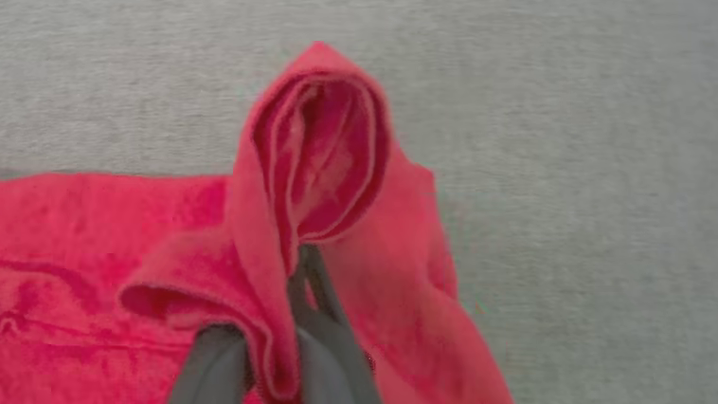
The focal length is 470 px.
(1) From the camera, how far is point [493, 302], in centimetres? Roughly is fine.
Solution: About 20cm.
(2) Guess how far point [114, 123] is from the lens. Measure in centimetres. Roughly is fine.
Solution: Maybe 21cm.
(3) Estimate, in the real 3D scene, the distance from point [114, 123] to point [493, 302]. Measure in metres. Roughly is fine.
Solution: Just about 0.18m.
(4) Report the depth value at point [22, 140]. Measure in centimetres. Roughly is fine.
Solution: About 20cm from the camera.
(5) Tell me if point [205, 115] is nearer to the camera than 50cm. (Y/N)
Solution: Y
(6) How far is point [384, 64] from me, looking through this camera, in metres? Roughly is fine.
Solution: Approximately 0.23m.
